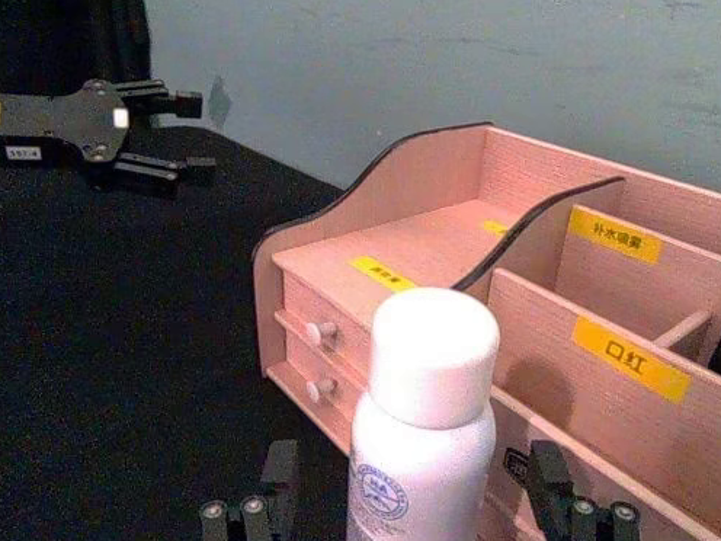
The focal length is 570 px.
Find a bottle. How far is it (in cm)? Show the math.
Pixel: (420, 451)
Endpoints: (350, 433), (494, 439)
Apparent span = sqrt((494 - 350)**2 + (439 - 433)**2) = 144 px
Real span ~ 4.2 cm
Distance = focal length * real span / apparent span = 570 * 4.2 / 144 = 16.6 cm
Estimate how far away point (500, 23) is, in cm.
46.1
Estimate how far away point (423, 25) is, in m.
0.519
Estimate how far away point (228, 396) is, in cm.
34.2
